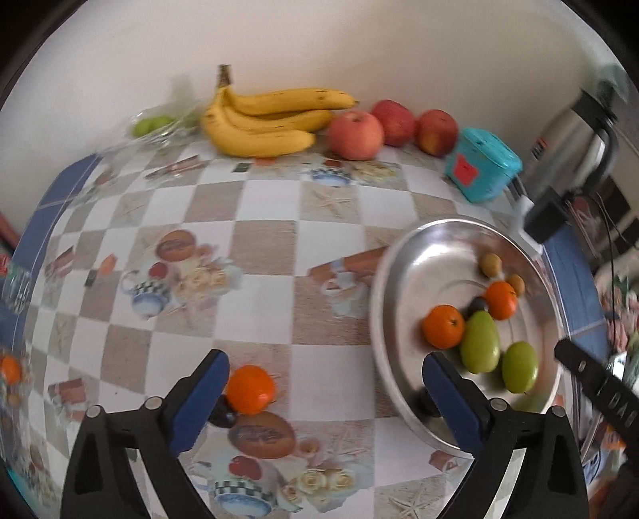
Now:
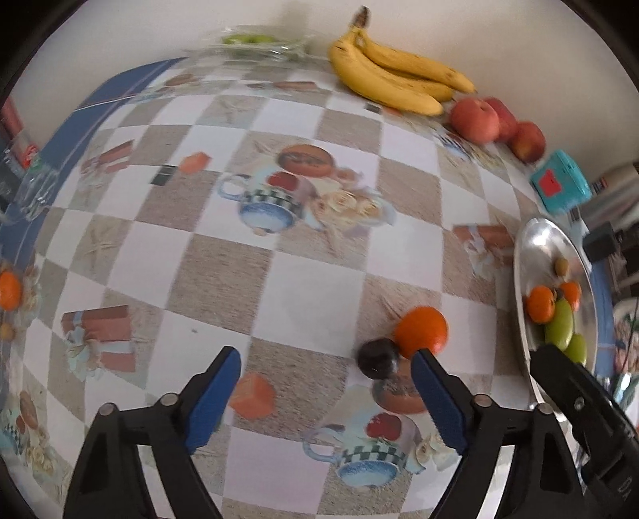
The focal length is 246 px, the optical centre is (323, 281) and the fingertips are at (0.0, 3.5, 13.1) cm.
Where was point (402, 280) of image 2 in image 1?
[248, 339]
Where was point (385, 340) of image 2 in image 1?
[219, 397]
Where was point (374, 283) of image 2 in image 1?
[221, 347]
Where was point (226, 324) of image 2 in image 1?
[131, 387]
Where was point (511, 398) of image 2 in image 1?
[403, 443]
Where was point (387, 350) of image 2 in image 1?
[219, 405]
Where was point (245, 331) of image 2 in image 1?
[141, 392]
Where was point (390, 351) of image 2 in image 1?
[222, 407]
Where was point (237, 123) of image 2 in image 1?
[133, 221]
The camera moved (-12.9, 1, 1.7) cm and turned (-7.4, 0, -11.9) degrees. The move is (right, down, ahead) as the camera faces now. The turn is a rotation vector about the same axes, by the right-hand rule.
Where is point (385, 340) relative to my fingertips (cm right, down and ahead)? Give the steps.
In image 1: (219, 397)
Lens distortion: too large to triangulate
Estimated depth ≈ 14.4 cm
Right of the camera ≈ 3.8 cm
Down from the camera ≈ 3.6 cm
From the fingertips = (right, down, depth) − fingertips = (3.8, 3.6, 14.4) − (0.0, 3.5, 13.1) = (3.8, 0.1, 1.3) cm
Between the fingers? maybe
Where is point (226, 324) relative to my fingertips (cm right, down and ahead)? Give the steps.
In image 1: (131, 387)
Lens distortion: too large to triangulate
Estimated depth ≈ 15.1 cm
Right of the camera ≈ -6.4 cm
Down from the camera ≈ 2.9 cm
From the fingertips = (right, down, depth) − fingertips = (-6.4, 2.9, 15.1) − (0.0, 3.5, 13.1) = (-6.4, -0.6, 2.0) cm
Between the fingers? no
